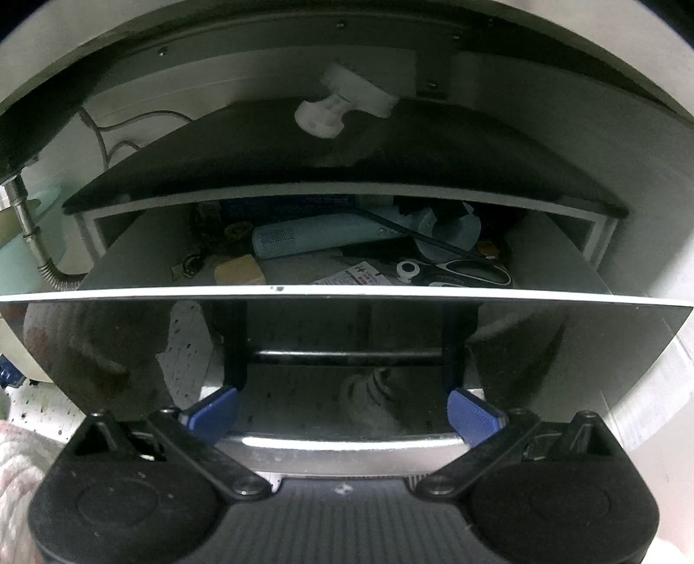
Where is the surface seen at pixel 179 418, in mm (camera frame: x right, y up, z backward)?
(-53, -34, -88)

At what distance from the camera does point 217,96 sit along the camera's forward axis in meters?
0.456

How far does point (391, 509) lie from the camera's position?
5.2 cm

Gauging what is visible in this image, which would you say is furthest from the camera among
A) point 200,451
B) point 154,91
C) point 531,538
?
point 154,91

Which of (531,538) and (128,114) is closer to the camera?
(531,538)

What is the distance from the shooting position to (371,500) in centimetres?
5.5

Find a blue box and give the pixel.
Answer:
(295,204)

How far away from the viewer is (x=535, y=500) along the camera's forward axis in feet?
0.157

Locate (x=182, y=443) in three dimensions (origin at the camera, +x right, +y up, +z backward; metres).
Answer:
(-0.042, -0.034, -0.071)

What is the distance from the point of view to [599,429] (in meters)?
0.071

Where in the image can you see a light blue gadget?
(321,237)

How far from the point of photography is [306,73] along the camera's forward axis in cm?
43.3

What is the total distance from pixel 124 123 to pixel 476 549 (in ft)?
2.521

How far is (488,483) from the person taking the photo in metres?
0.056

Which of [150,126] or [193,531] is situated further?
[150,126]

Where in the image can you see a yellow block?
(239, 270)

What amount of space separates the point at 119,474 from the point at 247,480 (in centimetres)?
3.0

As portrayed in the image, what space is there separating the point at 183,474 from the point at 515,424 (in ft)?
0.293

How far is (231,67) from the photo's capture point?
422mm

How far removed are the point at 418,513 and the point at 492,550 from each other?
17mm
